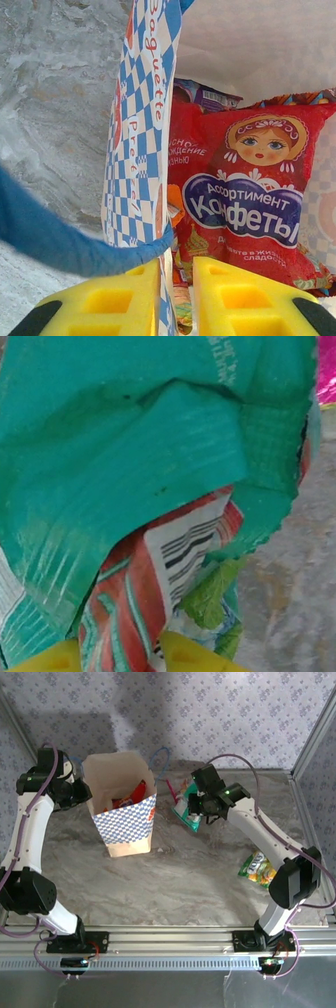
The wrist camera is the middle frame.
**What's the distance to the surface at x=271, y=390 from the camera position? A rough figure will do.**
3 in

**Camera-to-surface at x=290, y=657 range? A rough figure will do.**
11 in

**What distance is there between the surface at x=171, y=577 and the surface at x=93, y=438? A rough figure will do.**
1 in

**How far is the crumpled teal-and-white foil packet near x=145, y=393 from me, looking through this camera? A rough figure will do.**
3 in

